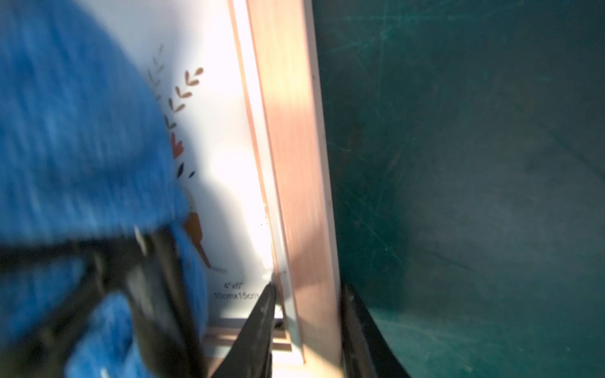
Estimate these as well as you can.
To line the hand up with the cloth located at (74, 131), how far left or right, and how far up or down, in mm? No need to be exact. Don't use digits.
Answer:
fifty-five millimetres left, then seventy-six millimetres up
From where this photo was taken, how far away is the cloth located at (74, 131), in mm? No need to be exact. Don't use digits.
Answer:
fifty-one millimetres
